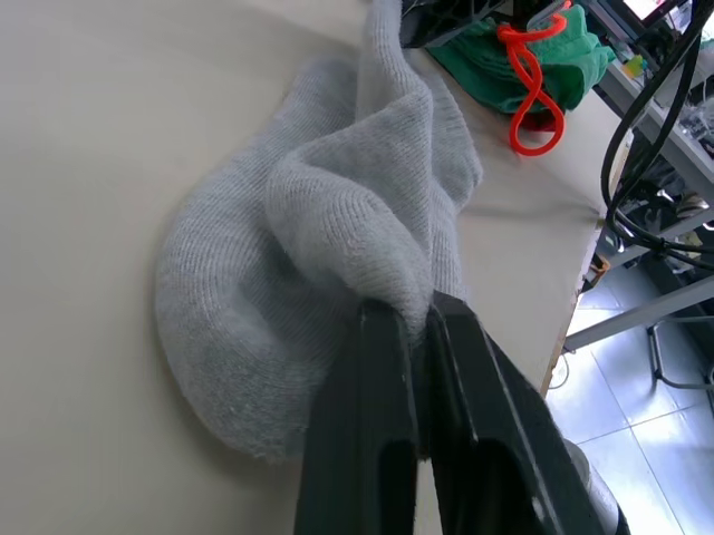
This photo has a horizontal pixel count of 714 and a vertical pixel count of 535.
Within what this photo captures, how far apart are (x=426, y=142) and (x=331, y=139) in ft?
0.09

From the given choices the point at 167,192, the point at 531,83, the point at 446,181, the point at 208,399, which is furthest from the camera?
the point at 531,83

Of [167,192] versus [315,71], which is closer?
[167,192]

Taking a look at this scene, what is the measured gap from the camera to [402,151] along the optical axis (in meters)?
0.12

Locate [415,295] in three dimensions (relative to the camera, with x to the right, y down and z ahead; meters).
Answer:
(0.010, 0.005, 0.079)

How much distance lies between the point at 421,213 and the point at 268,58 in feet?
0.40

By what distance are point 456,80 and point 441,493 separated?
0.30 meters

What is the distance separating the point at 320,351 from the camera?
0.09m

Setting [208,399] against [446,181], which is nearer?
[208,399]

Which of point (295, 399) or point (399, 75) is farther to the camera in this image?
point (399, 75)

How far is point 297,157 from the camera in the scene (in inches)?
5.02

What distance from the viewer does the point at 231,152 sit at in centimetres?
14.7

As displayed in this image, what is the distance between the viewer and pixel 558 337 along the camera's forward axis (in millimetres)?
194

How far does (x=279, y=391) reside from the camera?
8.3 centimetres

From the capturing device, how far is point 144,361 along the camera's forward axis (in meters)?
0.09

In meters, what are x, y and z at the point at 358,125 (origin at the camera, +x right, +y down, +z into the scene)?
(0.000, -0.041, 0.129)

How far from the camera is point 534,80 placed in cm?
28.1

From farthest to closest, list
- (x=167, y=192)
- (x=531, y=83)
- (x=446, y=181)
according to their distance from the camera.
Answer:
1. (x=531, y=83)
2. (x=446, y=181)
3. (x=167, y=192)

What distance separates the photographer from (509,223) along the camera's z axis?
224mm

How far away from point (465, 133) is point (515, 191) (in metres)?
0.09

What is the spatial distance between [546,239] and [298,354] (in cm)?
19.2

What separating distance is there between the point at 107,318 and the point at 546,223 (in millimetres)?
229

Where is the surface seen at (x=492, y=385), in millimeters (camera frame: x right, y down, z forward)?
(20, 18, 65)
